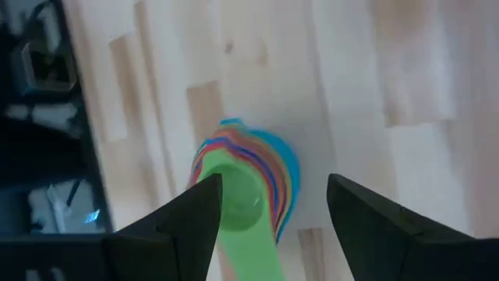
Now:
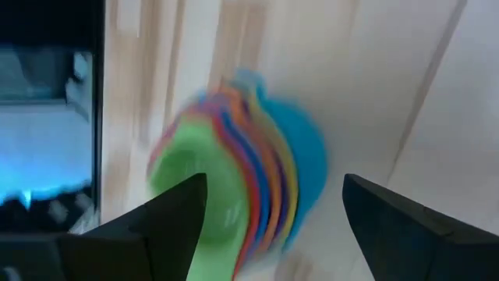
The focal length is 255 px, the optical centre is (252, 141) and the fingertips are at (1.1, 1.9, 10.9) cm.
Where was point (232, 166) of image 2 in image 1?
[252, 173]
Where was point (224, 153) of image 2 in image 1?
[243, 165]
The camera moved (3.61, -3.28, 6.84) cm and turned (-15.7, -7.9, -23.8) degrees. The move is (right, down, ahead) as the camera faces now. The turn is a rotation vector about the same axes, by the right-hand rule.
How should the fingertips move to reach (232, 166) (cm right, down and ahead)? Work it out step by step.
Match in image 1: (252, 173)
Lens distortion: small
Corrected for the turn = (252, 173) rotated by (15.7, 7.9, 23.8) degrees = (288, 109)
Parallax in y = 109 − 166 = -57 px
Pixels from centre = 109 − 141 = -32 px
Depth = (focal length × move down − pixels from centre × move ahead) / parallax = (255 × (-3.28) − (-32) × 6.84) / (-57) = (-836.4 − (-218.88)) / (-57) = -617.52 / (-57) = 10.8 cm
Right of the camera = (x − centre x) × depth / focal length = (232 − 252) × 10.8 / 255 = -0.8 cm
Down from the camera = (y − centre y) × depth / focal length = (166 − 141) × 10.8 / 255 = 1.1 cm
From the fingertips = (right, down, depth) − fingertips = (-0.8, 1.1, 10.8) − (1.1, 1.9, 10.9) = (-1.9, -0.8, -0.1) cm
Would the fingertips close on that exact spot? yes
